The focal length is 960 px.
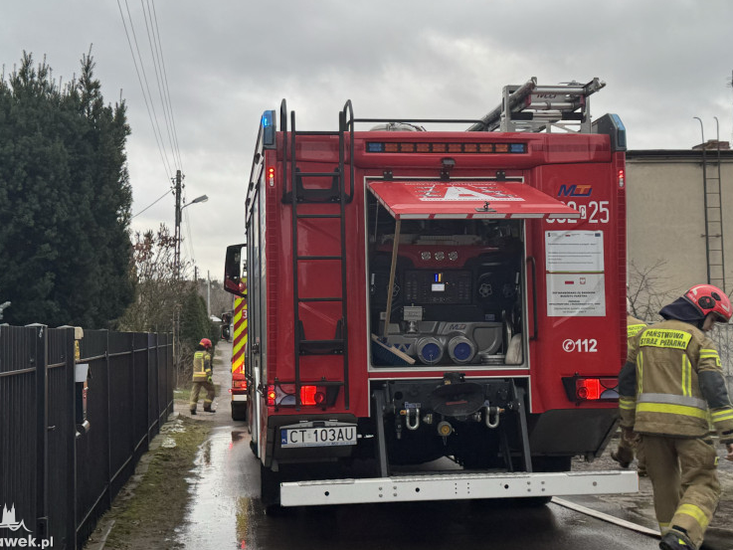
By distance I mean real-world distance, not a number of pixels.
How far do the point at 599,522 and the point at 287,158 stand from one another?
407 centimetres

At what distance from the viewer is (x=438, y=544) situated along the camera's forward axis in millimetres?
7400

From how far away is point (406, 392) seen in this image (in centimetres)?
721

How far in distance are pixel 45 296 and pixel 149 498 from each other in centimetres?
549

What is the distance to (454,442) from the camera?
7935 mm

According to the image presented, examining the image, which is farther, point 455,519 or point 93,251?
point 93,251

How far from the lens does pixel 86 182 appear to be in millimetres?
15420

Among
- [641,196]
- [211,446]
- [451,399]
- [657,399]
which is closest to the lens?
[657,399]

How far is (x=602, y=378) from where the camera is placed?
7238 millimetres

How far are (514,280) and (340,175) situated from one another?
1.80 metres

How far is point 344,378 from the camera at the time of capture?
22.9ft

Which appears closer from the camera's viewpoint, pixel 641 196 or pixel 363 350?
pixel 363 350

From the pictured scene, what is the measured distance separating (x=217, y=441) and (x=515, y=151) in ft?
32.0

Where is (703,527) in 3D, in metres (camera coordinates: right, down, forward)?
(2.05, 1.53, 5.81)

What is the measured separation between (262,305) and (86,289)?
8302 millimetres

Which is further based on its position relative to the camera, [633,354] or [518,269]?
[518,269]

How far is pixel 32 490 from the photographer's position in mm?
5714

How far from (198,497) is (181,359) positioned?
2489 cm

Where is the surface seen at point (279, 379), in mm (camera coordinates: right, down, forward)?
(-624, 753, 6943)

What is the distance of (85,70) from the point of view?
16836 mm

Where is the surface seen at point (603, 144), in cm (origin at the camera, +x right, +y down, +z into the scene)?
(182, -100, 734)

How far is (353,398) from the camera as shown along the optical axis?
7062 millimetres

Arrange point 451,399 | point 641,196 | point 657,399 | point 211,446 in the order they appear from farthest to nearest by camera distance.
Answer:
point 641,196 > point 211,446 > point 451,399 > point 657,399
